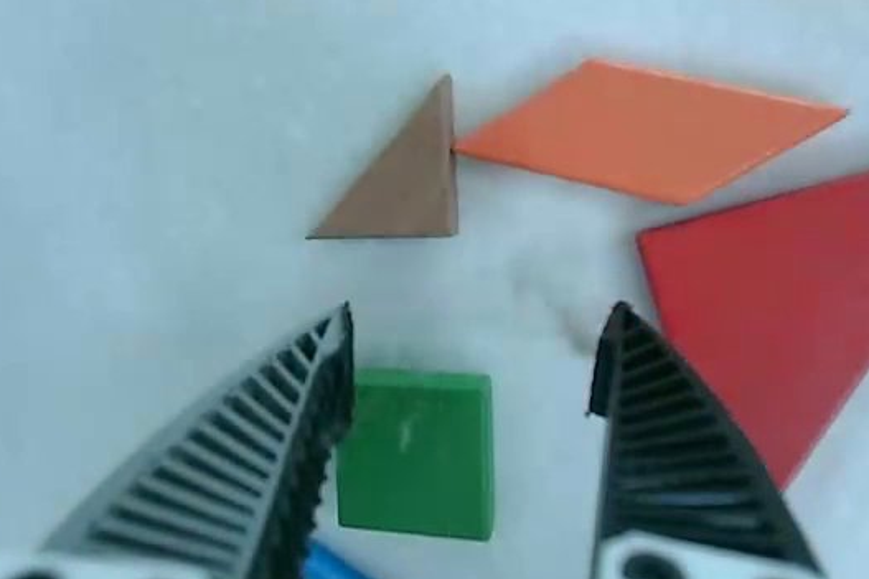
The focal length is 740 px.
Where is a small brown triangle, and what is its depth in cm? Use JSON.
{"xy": [408, 175], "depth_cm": 16.6}
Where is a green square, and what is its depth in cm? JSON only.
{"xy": [418, 452], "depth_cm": 16.6}
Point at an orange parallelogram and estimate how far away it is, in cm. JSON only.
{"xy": [647, 127], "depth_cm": 14.9}
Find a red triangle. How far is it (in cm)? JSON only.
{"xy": [787, 291], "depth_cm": 14.4}
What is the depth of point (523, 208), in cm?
16.5
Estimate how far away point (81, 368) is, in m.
0.20
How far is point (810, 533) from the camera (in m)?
0.15
